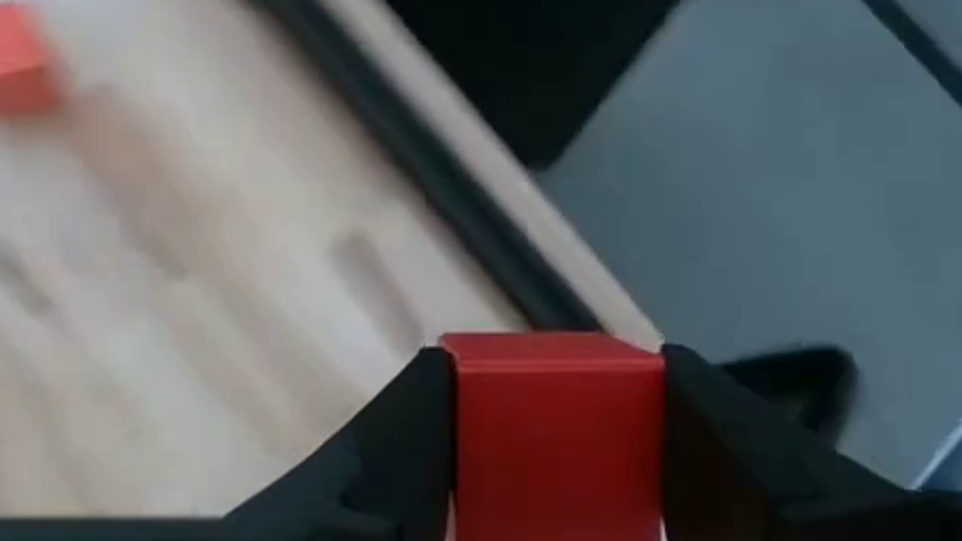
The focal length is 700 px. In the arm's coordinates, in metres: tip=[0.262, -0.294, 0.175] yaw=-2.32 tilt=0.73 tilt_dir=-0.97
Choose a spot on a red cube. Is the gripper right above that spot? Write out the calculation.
Red cube: pixel (556, 445)
Going straight down, the gripper lands at: (536, 380)
Offset right in the image ≈ 0.000 m
Offset up in the image ≈ -0.011 m
Image right, in the arm's axes = (cos(yaw), sin(yaw)) = (cos(-2.32), sin(-2.32)) = (-0.681, -0.732)
Image up, in the arm's axes = (-sin(yaw), cos(yaw)) = (0.732, -0.681)
Move = offset right × image right + offset up × image up = 0.000 × (-0.681, -0.732) + (-0.011) × (0.732, -0.681) = (-0.008, 0.007) m
New position = tip + move = (0.262, -0.294) + (-0.008, 0.007) = (0.254, -0.287) m
Length of the move = √((-0.008)² + 0.007²) = 0.011 m
Lined up (within 0.02 m)? 0.011 < 0.02, so yes
